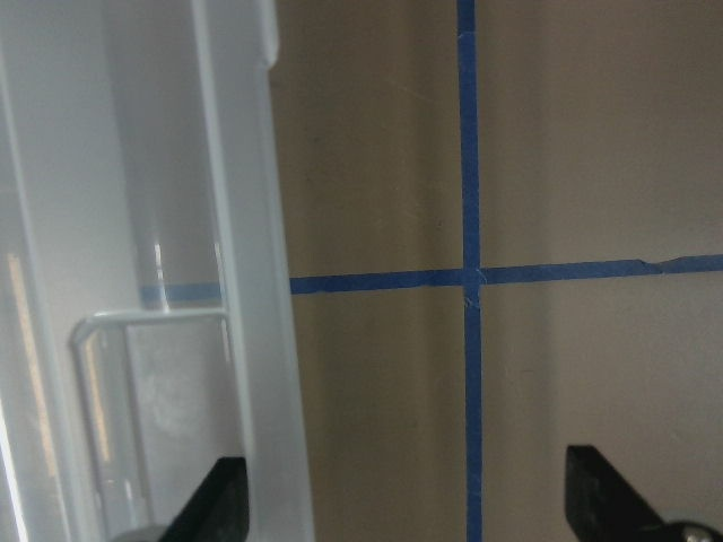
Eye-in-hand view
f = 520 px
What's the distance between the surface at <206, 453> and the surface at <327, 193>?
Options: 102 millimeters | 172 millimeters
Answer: 172 millimeters
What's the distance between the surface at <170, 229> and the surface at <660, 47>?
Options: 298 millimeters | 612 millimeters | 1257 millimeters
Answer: 298 millimeters
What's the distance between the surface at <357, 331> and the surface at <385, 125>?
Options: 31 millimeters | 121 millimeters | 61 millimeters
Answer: 121 millimeters
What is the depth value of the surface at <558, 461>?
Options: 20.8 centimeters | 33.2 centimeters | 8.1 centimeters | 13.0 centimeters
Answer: 33.2 centimeters
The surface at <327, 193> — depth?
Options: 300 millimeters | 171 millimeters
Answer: 300 millimeters
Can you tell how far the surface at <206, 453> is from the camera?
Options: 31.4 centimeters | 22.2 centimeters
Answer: 31.4 centimeters
